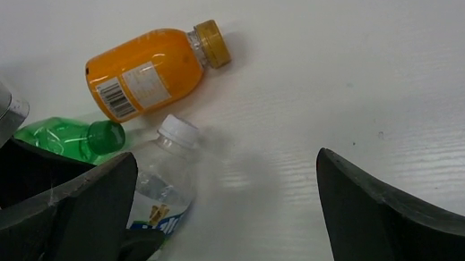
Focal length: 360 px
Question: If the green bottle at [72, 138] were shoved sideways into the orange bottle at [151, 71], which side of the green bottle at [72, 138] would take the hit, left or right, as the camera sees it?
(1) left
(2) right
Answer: 2

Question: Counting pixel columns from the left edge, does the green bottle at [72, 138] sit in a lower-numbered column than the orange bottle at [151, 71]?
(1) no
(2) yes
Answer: 2

